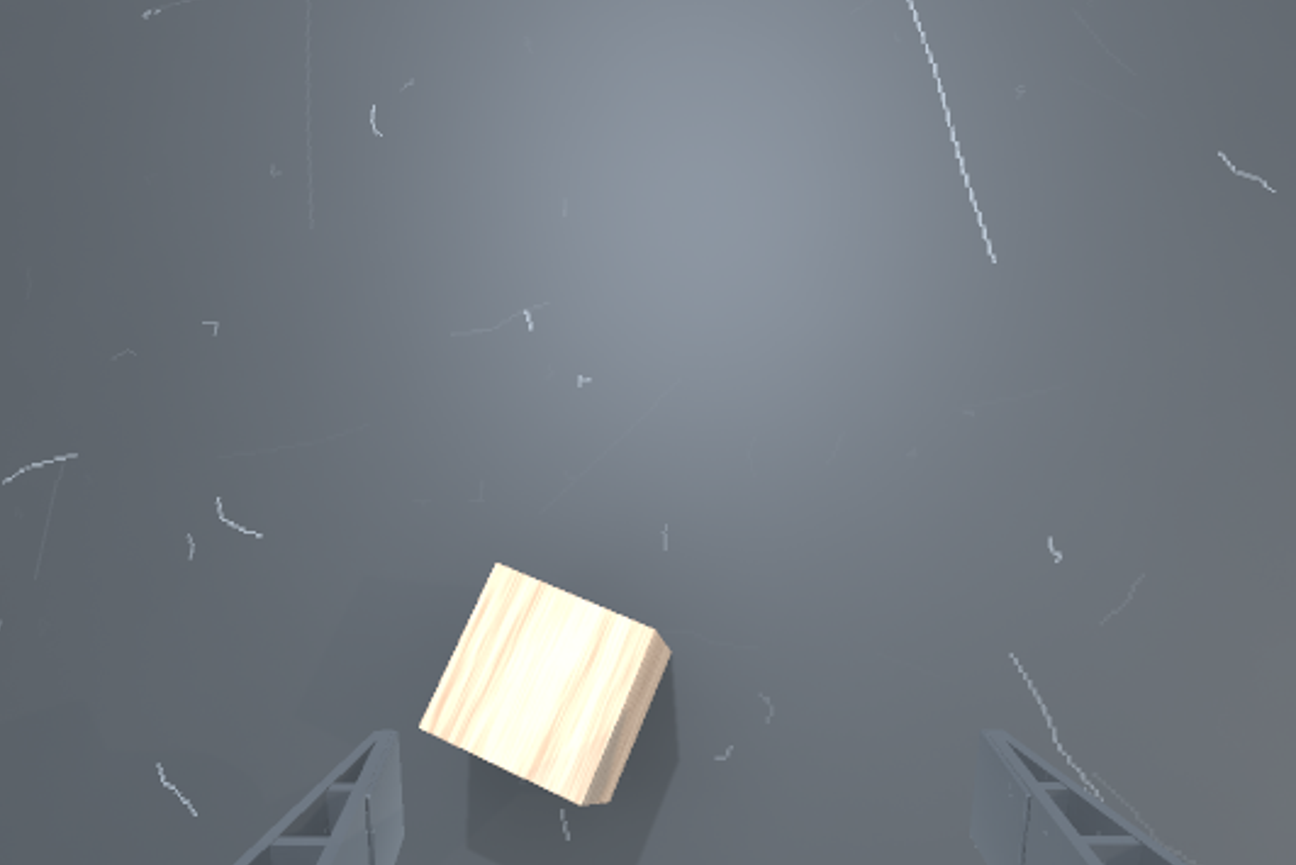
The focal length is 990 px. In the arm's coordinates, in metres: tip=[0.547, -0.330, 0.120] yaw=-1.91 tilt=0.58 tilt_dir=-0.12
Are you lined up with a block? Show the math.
Block: at (549, 685)
Spot straight below the gripper: (714, 782)
Offset right in the picture ~ -0.028 m
Offset up in the picture ~ 0.017 m
Picture right, in the arm's axes = (cos(yaw), sin(yaw)) = (cos(-1.91), sin(-1.91)) = (-0.333, -0.943)
Picture up, in the arm's axes = (-sin(yaw), cos(yaw)) = (0.943, -0.333)
Move = offset right * picture right + offset up * picture up = -0.028 * (-0.333, -0.943) + 0.017 * (0.943, -0.333) = (0.025, 0.021) m
New position = tip + move = (0.547, -0.330) + (0.025, 0.021) = (0.572, -0.309) m
Length of the move = sqrt(0.025**2 + 0.021**2) = 0.033 m
Lined up (within 0.02 m)? 0.033 >= 0.02, so no
